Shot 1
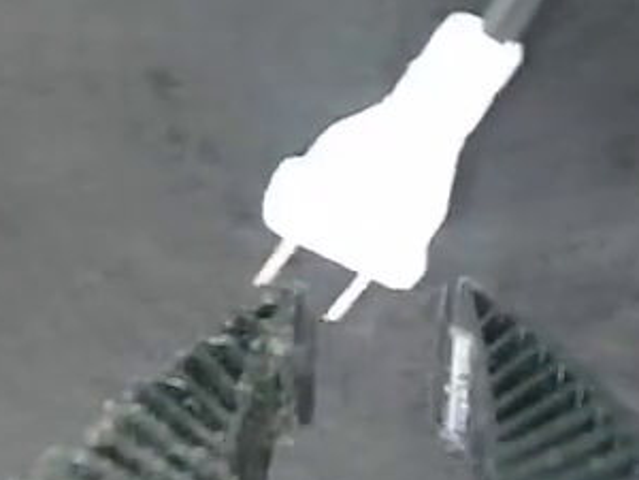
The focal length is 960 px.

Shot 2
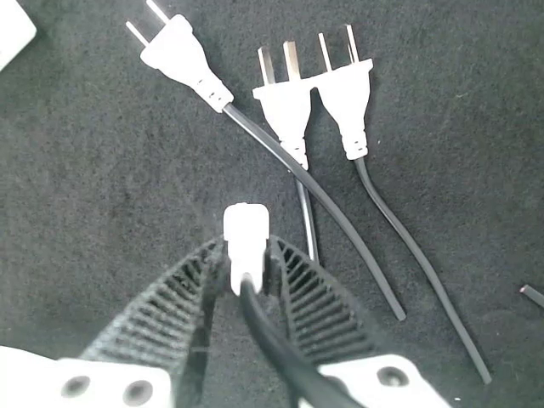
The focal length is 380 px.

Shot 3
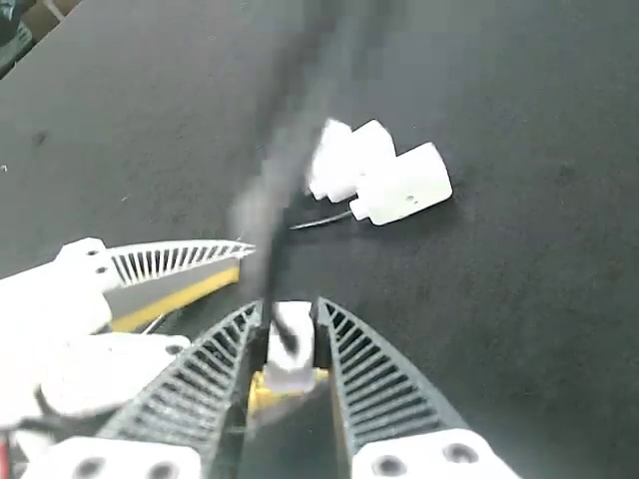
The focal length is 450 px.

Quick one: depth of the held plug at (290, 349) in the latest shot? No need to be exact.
0.12 meters
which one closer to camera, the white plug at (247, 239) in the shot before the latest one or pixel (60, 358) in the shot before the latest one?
the white plug at (247, 239) in the shot before the latest one
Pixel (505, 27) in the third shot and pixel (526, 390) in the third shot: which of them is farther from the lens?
pixel (505, 27) in the third shot
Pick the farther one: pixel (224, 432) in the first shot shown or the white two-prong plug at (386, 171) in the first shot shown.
the white two-prong plug at (386, 171) in the first shot shown
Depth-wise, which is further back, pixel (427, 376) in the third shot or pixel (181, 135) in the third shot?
pixel (181, 135) in the third shot
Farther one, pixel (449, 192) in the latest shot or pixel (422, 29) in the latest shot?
pixel (422, 29) in the latest shot
